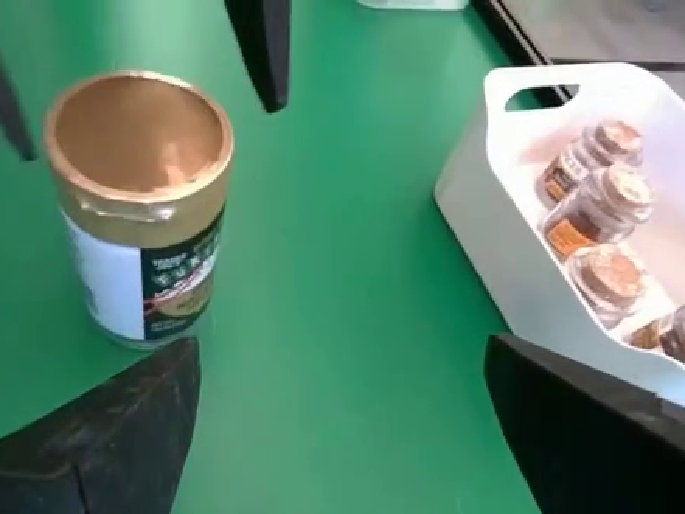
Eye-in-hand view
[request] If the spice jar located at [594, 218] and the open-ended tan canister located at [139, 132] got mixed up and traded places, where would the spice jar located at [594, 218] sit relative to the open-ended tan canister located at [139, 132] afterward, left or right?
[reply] left
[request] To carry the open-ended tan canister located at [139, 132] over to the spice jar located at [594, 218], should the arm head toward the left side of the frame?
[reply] no
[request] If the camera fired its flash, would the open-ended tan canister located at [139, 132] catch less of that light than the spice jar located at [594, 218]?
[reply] no
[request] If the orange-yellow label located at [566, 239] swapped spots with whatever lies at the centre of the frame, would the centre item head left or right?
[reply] right
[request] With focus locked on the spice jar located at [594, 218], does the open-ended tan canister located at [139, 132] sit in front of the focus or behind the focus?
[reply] in front of the focus
